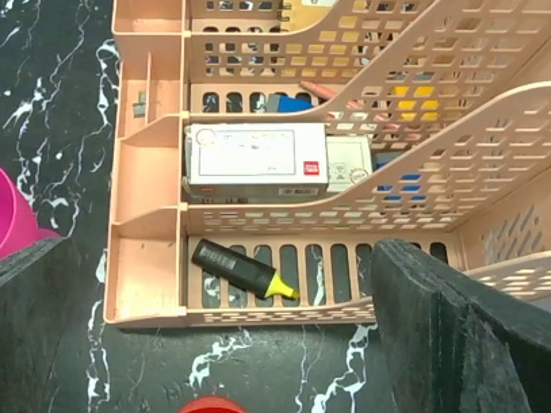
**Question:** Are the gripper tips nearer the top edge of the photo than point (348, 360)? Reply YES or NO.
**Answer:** YES.

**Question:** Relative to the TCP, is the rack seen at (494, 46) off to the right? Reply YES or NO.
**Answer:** YES

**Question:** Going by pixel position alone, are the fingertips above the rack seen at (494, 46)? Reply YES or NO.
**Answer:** NO.

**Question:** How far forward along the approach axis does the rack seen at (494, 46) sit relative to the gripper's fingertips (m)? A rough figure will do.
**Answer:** Still 0.22 m.

